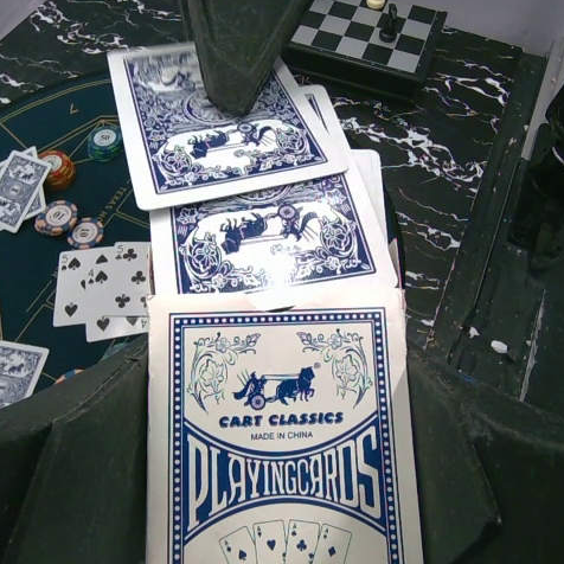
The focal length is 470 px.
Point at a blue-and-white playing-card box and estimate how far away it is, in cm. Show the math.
Location: (282, 428)
Edges: (149, 425), (410, 425)
Size in the image = 410 - 149 = 261 px
Real size: about 6.3 cm
Distance from the camera = focal length * real size / size in the image = 470 * 6.3 / 261 = 11.3 cm
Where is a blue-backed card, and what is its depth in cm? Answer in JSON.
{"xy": [7, 202], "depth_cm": 52.0}
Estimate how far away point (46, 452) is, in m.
0.068
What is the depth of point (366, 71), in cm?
60.5
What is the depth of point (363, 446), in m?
0.111
